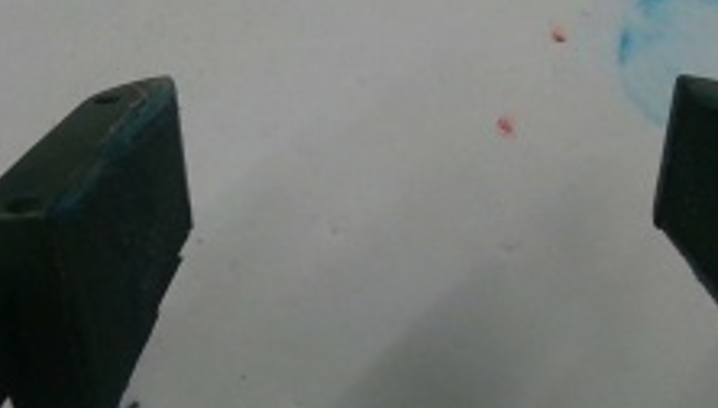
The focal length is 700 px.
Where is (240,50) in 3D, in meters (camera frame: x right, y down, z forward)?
(-0.030, -0.039, 0.179)

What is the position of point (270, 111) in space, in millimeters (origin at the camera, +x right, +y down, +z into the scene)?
(-21, -22, 169)

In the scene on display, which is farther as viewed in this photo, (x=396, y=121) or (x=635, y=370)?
(x=396, y=121)

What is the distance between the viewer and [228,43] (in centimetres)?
18.0

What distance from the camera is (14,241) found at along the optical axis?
0.07 m

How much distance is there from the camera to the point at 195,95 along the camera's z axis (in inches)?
6.83

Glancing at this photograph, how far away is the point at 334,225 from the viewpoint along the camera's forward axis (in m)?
0.15

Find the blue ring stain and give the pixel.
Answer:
(648, 46)

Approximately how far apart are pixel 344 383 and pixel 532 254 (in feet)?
0.15

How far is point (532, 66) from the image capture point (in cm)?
16.5

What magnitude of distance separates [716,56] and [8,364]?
155 millimetres

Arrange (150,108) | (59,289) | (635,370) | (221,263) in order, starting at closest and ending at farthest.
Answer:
(59,289) → (150,108) → (635,370) → (221,263)

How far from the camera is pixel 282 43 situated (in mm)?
178

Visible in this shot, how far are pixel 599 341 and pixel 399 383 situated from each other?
1.53 inches

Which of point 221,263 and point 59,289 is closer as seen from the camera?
point 59,289

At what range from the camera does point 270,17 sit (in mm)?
183

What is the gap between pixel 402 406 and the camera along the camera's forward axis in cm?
13.2

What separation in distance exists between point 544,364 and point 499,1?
92mm
